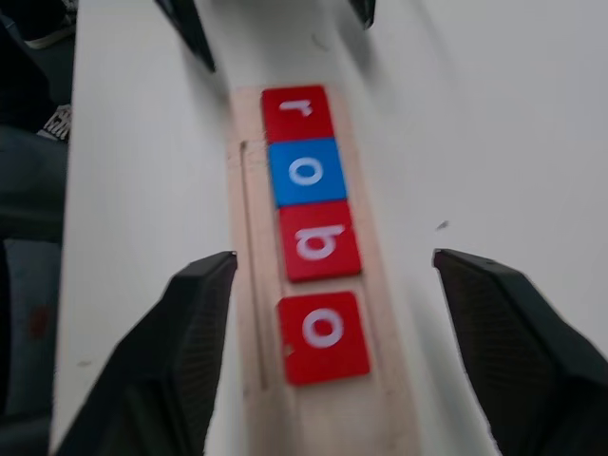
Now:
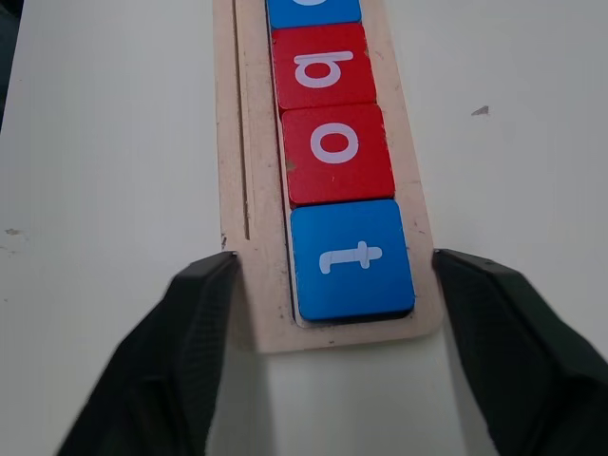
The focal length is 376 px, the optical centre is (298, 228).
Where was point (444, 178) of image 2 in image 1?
[415, 323]
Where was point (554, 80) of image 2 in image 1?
[494, 236]
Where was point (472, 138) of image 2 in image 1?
[435, 287]
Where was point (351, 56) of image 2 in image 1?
[340, 230]
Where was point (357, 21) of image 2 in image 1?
[344, 198]
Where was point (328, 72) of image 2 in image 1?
[323, 245]
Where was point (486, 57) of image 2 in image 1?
[443, 217]
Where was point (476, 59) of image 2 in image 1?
[435, 219]
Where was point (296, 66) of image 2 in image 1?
[298, 240]
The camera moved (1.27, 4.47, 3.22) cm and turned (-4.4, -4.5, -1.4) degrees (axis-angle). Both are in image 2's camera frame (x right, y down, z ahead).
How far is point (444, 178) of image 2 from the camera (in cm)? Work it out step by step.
Same point in image 1: (415, 323)
Lens distortion: small
With the camera's turn undone = (415, 323) rotated by (4.4, 4.5, 1.4) degrees = (444, 298)
Disparity in y = 298 - 178 = 120 px
Pixels from centre = 298 - 228 = 70 px
Depth = (focal length * move down - pixels from centre * move ahead) / disparity = (376 * 4.47 - 70 * 3.22) / 120 = (1680.72 - 225.4) / 120 = 1455.32 / 120 = 12.1 cm
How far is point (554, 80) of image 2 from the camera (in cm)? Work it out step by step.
Same point in image 1: (494, 236)
Lens distortion: small
With the camera's turn undone = (494, 236) rotated by (4.4, 4.5, 1.4) degrees = (534, 212)
Disparity in y = 212 - 80 = 132 px
Pixels from centre = 212 - 228 = -16 px
Depth = (focal length * move down - pixels from centre * move ahead) / disparity = (376 * 4.47 - (-16) * 3.22) / 132 = (1680.72 - (-51.52)) / 132 = 1732.24 / 132 = 13.1 cm
